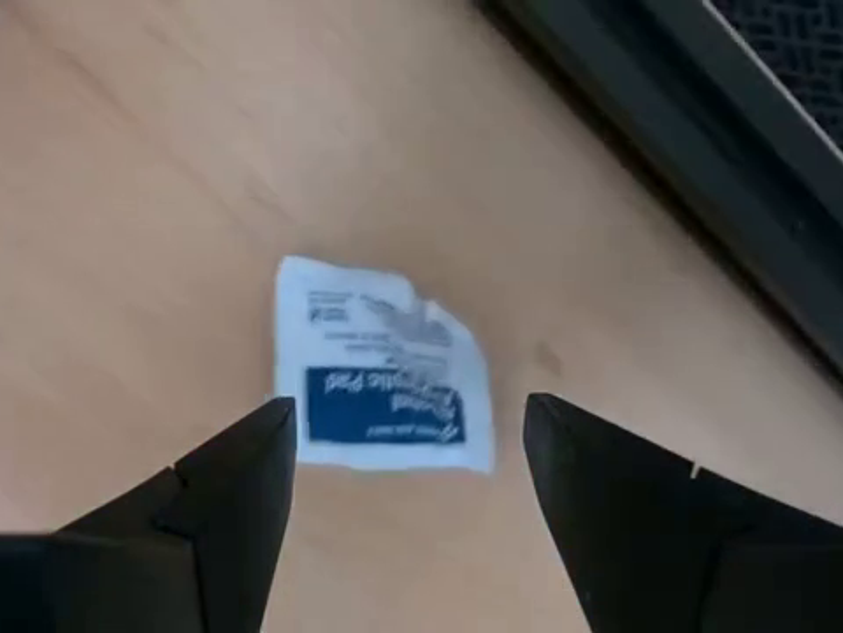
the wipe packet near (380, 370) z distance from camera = 0.12 metres
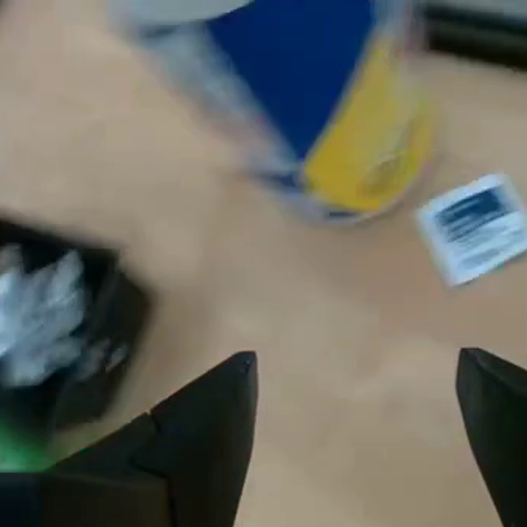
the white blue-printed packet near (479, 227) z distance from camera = 0.26 metres
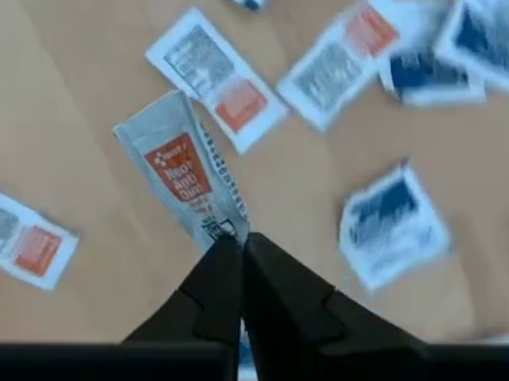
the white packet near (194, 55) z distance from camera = 0.20 metres
